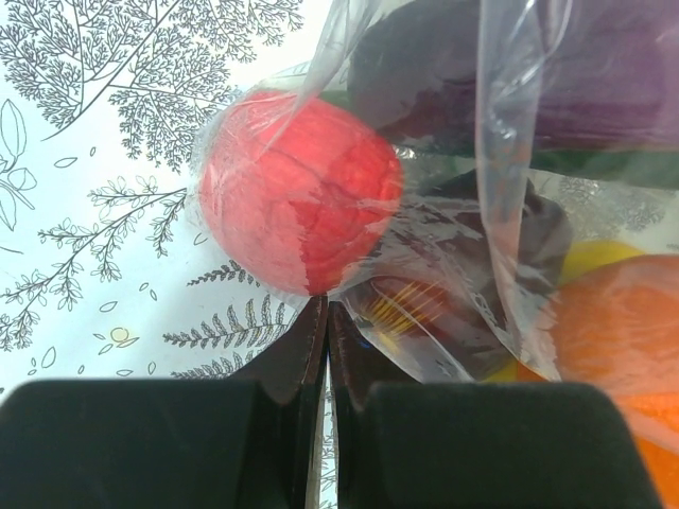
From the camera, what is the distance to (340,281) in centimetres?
14.2

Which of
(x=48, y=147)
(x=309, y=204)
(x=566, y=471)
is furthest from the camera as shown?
(x=48, y=147)

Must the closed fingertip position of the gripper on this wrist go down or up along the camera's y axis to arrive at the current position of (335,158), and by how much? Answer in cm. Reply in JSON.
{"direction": "up", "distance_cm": 4.8}

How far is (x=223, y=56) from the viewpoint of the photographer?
0.162 m

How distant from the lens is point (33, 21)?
148 millimetres

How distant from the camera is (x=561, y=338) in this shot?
0.114m

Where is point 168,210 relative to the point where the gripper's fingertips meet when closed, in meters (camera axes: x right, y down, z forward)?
(-0.067, -0.038, 0.025)

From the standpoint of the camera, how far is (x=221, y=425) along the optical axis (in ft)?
0.101

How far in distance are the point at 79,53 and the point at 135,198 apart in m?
0.056

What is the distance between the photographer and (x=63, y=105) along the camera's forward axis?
0.157 metres

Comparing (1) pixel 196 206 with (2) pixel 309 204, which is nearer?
(2) pixel 309 204

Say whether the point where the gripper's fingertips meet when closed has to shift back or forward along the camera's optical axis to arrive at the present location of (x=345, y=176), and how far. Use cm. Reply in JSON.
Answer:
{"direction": "back", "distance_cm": 2.2}

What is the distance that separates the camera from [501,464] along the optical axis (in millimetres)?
29

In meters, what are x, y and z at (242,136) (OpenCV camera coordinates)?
(-0.028, -0.039, 0.133)

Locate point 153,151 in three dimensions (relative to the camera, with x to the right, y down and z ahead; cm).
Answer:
(-7.2, -4.3, 16.7)

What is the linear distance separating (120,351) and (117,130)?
3.81 inches

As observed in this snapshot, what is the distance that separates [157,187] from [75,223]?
0.036m

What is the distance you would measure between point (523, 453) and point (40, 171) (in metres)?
0.190

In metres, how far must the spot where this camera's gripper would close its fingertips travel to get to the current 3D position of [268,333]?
0.059

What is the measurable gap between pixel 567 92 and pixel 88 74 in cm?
16.1

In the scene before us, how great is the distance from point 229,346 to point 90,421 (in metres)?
0.171

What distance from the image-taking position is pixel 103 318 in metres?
0.182

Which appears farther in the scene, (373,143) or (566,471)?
(373,143)

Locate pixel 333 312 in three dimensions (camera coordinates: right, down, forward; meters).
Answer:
(0.001, 0.016, 0.127)

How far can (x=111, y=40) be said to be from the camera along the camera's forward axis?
153 mm

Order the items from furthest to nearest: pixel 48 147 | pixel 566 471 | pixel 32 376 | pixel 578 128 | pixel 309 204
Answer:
pixel 32 376 → pixel 48 147 → pixel 309 204 → pixel 578 128 → pixel 566 471
